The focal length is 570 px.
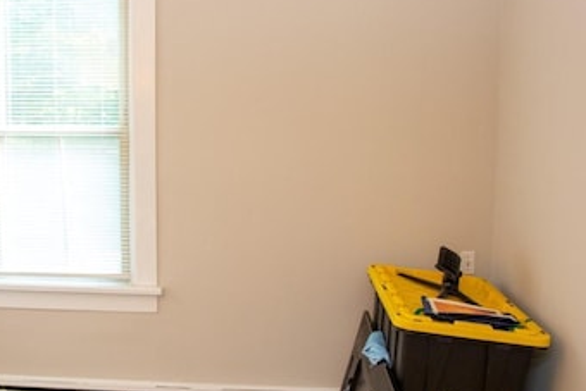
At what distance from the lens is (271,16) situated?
2.69 meters

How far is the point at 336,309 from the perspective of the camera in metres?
2.83

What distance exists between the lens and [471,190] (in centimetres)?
278

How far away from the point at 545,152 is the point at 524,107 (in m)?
0.28

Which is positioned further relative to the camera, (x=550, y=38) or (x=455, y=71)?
(x=455, y=71)

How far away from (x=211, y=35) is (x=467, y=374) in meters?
1.83

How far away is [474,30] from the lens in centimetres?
272

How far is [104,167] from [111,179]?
0.07 metres

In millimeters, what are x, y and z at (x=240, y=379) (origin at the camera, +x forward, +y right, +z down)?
(2849, -269, 930)

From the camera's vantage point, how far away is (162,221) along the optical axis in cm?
278

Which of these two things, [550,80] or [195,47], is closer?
[550,80]

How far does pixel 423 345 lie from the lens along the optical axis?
1.95m

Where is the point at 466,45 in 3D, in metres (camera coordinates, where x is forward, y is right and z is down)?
(2.72, 0.80, -0.69)

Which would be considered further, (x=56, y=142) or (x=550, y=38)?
(x=56, y=142)

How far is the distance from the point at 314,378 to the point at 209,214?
0.97m

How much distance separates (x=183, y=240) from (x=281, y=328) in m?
0.66

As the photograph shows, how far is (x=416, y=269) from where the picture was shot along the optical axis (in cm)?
276

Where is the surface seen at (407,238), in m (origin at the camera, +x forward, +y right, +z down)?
(2.80, 0.55, 0.21)

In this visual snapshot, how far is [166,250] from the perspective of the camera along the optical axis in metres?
2.80

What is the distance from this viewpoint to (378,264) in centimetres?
280

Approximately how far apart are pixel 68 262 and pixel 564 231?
2.26 m
